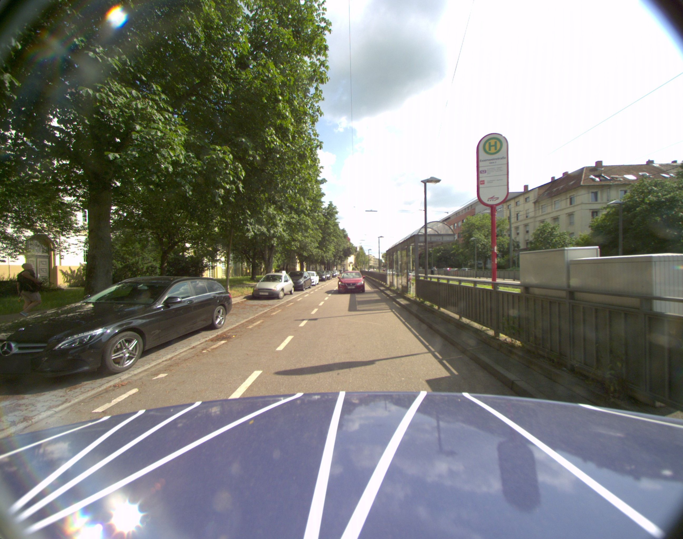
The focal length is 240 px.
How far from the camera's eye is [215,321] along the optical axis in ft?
21.5

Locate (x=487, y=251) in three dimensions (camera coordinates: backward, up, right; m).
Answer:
(-42.26, 3.70, 25.44)

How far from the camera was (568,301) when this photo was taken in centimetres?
277

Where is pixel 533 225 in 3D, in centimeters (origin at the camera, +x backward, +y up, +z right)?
(-5183, 1016, 4133)

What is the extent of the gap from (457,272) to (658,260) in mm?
16717

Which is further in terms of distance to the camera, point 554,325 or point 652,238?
point 652,238

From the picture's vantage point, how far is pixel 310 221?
878 inches

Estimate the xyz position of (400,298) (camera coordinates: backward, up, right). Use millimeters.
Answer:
(-11728, -1285, 2821)

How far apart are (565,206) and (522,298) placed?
5788cm

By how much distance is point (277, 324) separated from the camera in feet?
25.3

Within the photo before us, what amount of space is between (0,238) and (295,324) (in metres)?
22.1

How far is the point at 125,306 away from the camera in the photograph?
18.0 ft

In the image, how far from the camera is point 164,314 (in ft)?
15.6

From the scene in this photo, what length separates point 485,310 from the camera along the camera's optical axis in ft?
14.7

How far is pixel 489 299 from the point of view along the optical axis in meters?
4.28

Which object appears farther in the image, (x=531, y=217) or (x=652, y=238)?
(x=531, y=217)

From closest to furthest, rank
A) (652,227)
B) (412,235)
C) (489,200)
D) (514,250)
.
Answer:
(489,200) → (412,235) → (652,227) → (514,250)

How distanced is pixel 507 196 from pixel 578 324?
2.69 metres

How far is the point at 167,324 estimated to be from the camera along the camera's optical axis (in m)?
4.81

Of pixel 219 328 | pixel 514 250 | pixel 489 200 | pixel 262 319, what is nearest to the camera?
pixel 489 200

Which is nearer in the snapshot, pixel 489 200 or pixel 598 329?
pixel 598 329

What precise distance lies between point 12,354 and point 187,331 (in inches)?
92.7

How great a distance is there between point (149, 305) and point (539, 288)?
7.71 m
